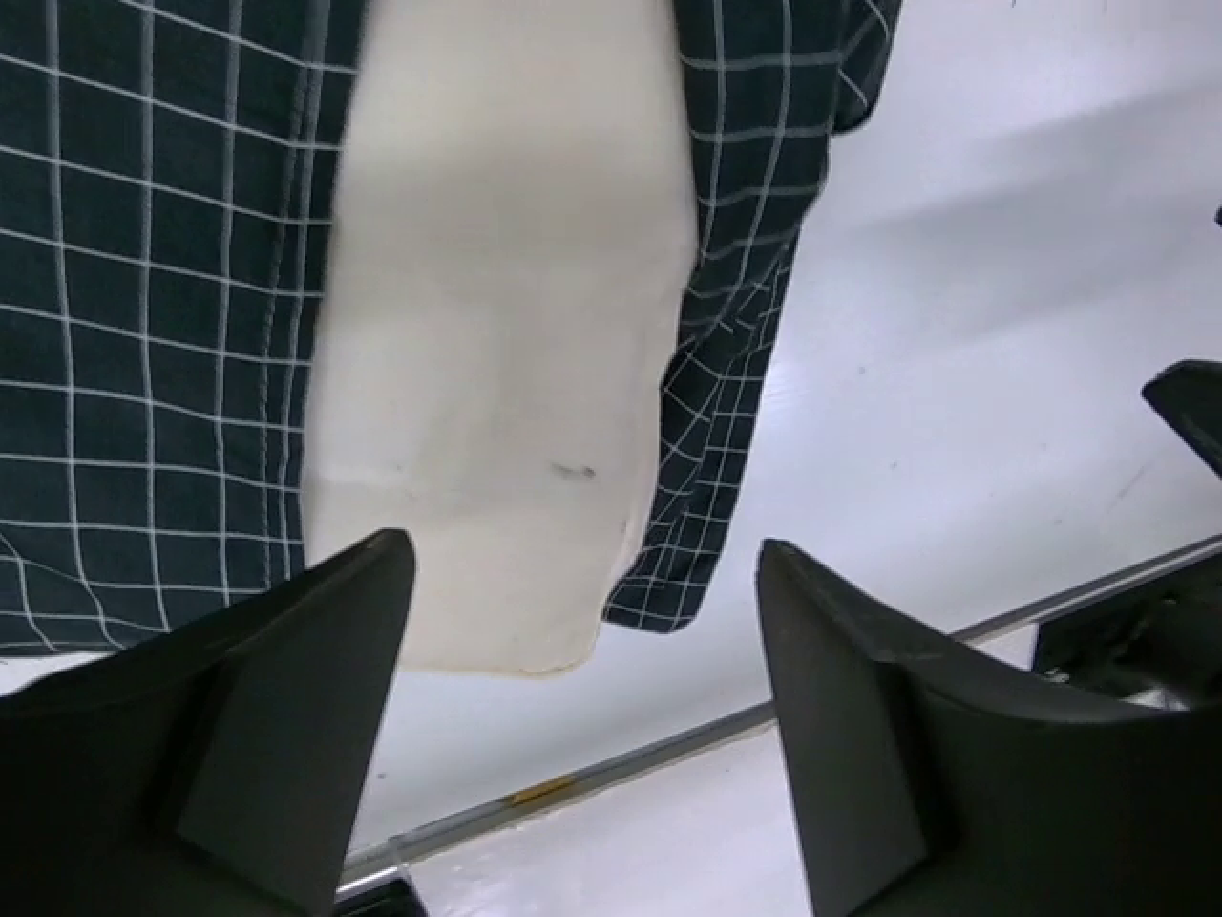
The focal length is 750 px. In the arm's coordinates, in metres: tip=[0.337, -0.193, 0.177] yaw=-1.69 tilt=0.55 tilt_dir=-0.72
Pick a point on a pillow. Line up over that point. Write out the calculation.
Pillow: at (497, 325)
Where the gripper would land: (505, 421)
Offset right in the picture ≈ 0.000 m
Offset up in the picture ≈ 0.027 m
Picture right, in the arm's axes = (cos(yaw), sin(yaw)) = (cos(-1.69), sin(-1.69)) = (-0.119, -0.993)
Picture up, in the arm's axes = (-sin(yaw), cos(yaw)) = (0.993, -0.119)
Move = offset right · picture right + offset up · picture up = 0.000 · (-0.119, -0.993) + 0.027 · (0.993, -0.119) = (0.027, -0.003) m
Target = tip + move = (0.337, -0.193) + (0.027, -0.003) = (0.364, -0.196) m
Length of the move = √(0.027² + (-0.003)²) = 0.027 m
Lined up already (within 0.02 m)? 0.027 ≥ 0.02, so no
